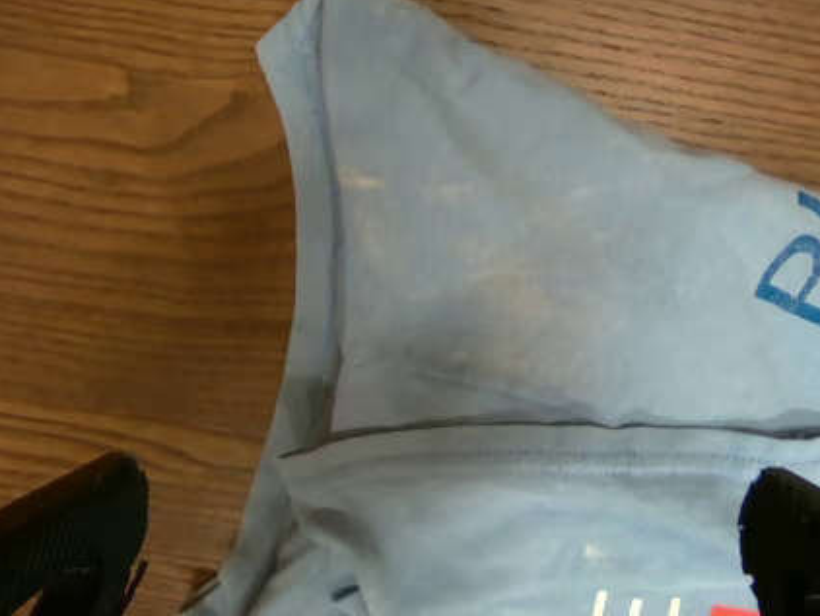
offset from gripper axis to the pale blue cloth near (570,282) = right by 41 millimeters; down by 27 millimeters
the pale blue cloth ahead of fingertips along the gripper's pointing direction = 121 millimeters
